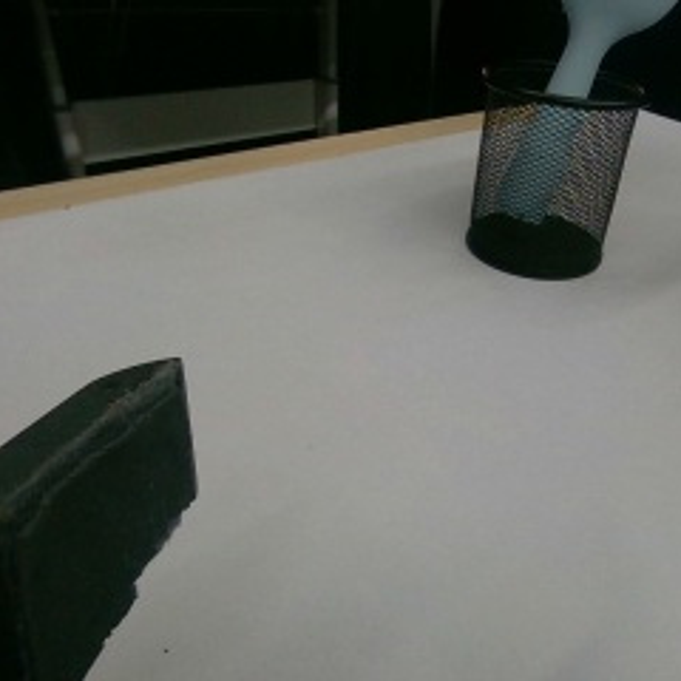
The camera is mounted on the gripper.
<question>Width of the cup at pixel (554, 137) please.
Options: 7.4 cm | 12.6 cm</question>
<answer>7.4 cm</answer>
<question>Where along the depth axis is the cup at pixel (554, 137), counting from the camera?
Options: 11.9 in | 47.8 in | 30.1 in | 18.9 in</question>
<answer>11.9 in</answer>
